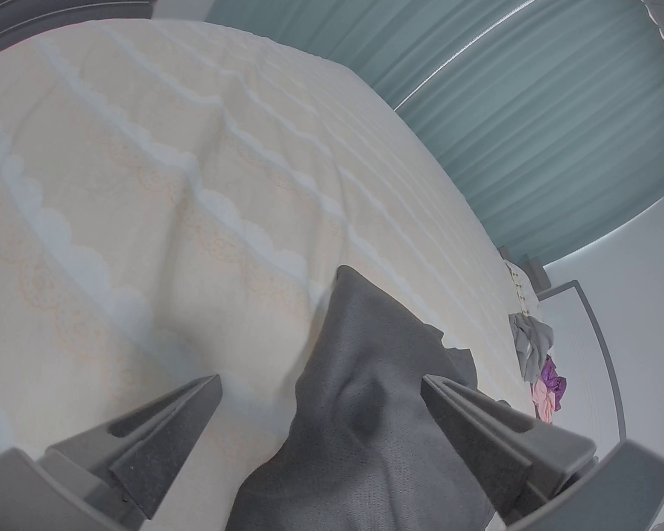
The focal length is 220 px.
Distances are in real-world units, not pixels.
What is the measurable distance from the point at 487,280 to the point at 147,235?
0.70 meters

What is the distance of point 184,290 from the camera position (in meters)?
0.08

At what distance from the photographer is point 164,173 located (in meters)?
0.10

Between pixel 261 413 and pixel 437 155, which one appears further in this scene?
pixel 437 155

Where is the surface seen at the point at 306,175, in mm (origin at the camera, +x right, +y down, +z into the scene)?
(-22, -78, 184)

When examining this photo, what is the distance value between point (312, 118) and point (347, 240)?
0.609 ft

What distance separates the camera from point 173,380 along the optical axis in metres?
0.07

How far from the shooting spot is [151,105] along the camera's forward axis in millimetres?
104

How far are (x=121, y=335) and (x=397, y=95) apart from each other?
1.58 m

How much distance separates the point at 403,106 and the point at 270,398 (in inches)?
61.57

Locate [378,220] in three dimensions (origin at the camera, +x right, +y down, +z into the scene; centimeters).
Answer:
(5.1, -4.9, 23.8)

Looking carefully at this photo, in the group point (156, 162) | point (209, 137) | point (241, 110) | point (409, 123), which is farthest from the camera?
point (409, 123)

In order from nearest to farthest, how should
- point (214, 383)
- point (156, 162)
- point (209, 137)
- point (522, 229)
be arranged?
1. point (214, 383)
2. point (156, 162)
3. point (209, 137)
4. point (522, 229)

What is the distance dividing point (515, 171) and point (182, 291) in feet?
5.86

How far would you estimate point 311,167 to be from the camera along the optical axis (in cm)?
19.6

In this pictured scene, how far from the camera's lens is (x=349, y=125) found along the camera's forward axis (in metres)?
0.34

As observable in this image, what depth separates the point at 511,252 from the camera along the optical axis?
1.55 meters

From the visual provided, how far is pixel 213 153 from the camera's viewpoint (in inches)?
4.88

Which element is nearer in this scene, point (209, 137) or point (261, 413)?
point (261, 413)

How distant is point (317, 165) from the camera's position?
204mm

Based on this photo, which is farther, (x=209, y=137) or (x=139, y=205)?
(x=209, y=137)

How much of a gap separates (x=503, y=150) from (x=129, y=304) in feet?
5.71

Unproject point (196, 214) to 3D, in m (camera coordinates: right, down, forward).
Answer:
(-0.068, -0.026, 0.100)
